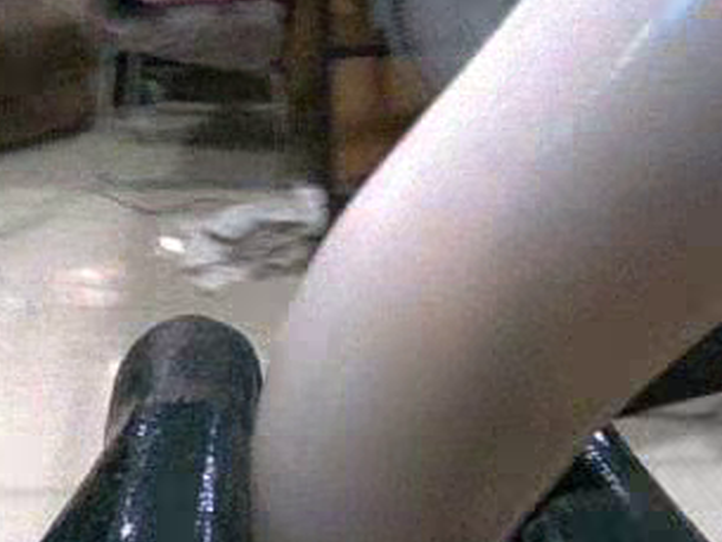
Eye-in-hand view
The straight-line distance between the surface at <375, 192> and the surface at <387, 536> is 23 mm.
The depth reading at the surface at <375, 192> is 68 mm.
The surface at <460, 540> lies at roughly 63 mm from the camera.
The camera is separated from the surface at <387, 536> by 63 mm.
